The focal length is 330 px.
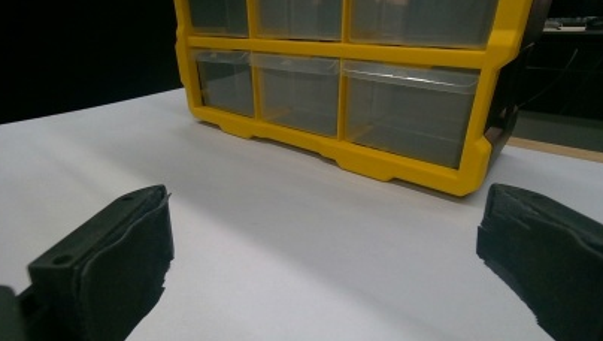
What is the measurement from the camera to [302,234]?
243mm

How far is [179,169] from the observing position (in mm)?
341

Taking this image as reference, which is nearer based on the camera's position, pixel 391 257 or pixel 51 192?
pixel 391 257

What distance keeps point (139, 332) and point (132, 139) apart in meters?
0.32

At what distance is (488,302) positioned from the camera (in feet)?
0.61

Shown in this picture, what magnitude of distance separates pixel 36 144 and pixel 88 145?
0.07 metres

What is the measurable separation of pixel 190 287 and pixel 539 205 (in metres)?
0.18

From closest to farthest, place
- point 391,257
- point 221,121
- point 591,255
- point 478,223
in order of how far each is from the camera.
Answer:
point 591,255 → point 391,257 → point 478,223 → point 221,121

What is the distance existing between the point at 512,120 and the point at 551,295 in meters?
0.32

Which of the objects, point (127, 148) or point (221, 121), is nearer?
point (127, 148)

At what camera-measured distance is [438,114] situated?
0.884 ft

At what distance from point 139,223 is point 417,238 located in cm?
21.0

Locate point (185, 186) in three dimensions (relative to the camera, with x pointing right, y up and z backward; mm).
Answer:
(-112, -15, -311)

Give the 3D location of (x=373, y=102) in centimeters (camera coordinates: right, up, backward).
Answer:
(6.7, 6.3, -30.1)

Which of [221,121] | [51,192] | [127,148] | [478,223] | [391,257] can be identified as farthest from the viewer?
[221,121]

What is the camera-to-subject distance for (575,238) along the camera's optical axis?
6.3 centimetres

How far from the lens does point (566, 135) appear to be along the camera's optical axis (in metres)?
1.07

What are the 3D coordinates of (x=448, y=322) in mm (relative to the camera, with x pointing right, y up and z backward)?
(78, -81, -173)

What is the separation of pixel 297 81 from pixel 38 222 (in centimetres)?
26.6

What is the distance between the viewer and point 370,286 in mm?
197

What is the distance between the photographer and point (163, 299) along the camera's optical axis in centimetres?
18.7

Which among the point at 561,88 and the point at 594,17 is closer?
the point at 594,17

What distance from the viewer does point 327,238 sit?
0.781 feet
